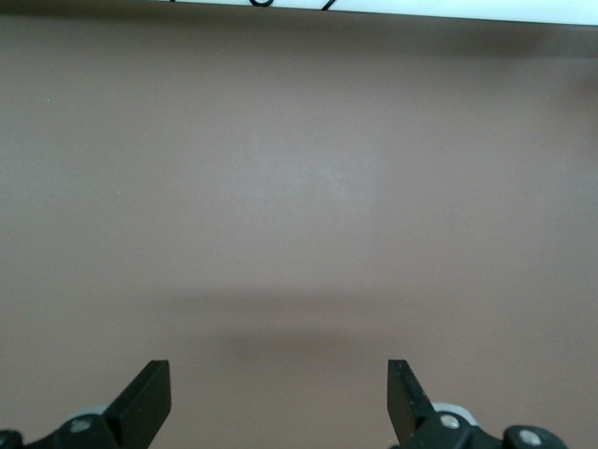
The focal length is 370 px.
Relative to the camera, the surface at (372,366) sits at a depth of 56 cm.
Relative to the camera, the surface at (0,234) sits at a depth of 55 cm.
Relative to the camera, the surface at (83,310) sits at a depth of 55 cm.
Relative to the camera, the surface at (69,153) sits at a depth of 55 cm.
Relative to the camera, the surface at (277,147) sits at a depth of 56 cm.
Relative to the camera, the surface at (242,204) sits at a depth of 56 cm.
